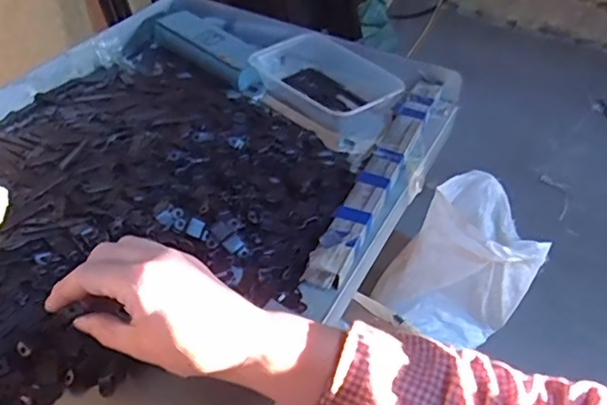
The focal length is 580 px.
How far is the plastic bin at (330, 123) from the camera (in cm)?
66.6
